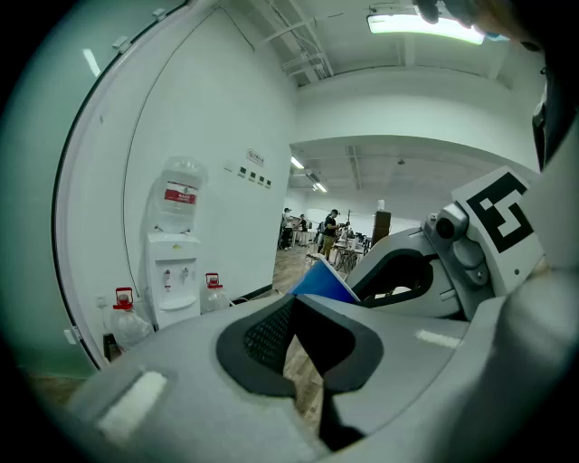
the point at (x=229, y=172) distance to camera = 3.6 ft.
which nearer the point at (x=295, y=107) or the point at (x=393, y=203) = The point at (x=295, y=107).
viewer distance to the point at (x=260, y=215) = 5.0 ft.
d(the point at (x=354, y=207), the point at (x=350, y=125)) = 12.8 ft.
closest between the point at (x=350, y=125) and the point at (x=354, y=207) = The point at (x=350, y=125).
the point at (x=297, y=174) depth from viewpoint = 14.8 ft.
